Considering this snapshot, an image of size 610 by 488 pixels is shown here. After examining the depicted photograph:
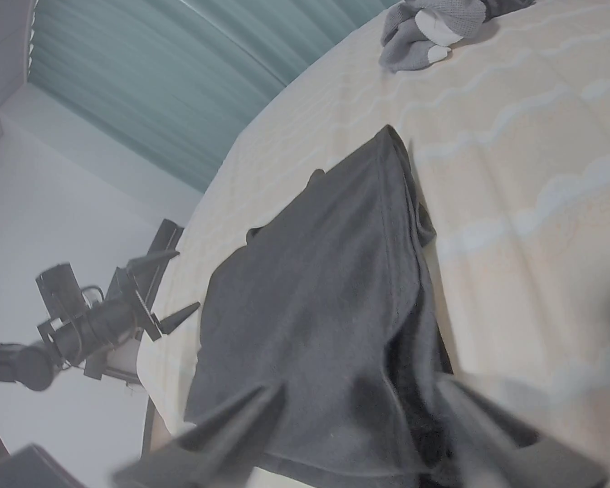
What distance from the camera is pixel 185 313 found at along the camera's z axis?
350mm

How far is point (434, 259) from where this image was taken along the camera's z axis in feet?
0.376

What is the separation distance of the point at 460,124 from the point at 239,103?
1.880 metres

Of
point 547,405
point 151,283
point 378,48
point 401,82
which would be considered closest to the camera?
point 547,405

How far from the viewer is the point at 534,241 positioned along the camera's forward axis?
0.075 m

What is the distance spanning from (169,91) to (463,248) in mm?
2238

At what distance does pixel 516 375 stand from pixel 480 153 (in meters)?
0.130

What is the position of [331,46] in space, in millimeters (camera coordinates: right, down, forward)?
(104, -1179, 1170)

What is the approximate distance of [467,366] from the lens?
7.7 cm

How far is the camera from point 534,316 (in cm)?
6.4

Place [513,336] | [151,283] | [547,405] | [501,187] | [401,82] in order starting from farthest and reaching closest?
1. [151,283]
2. [401,82]
3. [501,187]
4. [513,336]
5. [547,405]

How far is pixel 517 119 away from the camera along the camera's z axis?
0.105 meters

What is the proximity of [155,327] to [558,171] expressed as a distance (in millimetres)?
435

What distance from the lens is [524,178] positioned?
0.089 metres

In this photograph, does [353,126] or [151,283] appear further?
[151,283]

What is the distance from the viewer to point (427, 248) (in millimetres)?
122

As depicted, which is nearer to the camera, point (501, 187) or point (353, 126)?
point (501, 187)

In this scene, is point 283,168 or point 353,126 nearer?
point 353,126

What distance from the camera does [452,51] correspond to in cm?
19.8

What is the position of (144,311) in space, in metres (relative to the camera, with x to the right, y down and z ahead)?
(-0.217, 0.085, 0.283)

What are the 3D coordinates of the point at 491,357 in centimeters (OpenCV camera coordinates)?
(7.5, 4.7, 7.1)

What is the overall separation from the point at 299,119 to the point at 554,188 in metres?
0.499

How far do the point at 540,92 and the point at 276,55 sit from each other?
1647 millimetres
